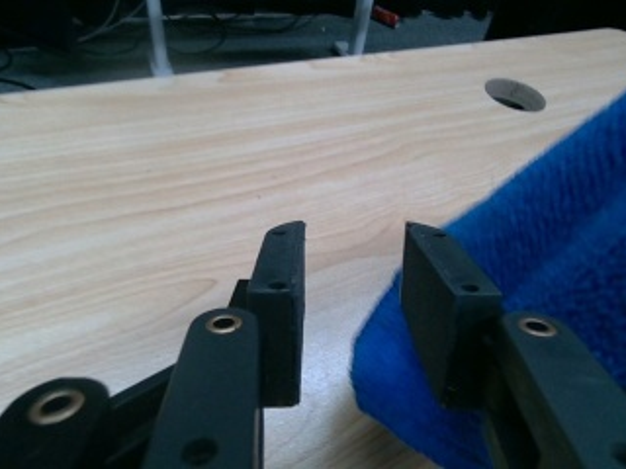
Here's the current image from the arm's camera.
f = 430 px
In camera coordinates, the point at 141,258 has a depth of 19.0 cm.
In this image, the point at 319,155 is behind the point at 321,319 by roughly 7.4 cm.
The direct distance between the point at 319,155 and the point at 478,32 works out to 228.2 cm.
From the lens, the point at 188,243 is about 20.0 cm away.
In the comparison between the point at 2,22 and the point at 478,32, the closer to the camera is the point at 2,22.
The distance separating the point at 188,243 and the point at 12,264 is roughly 7.3 cm.
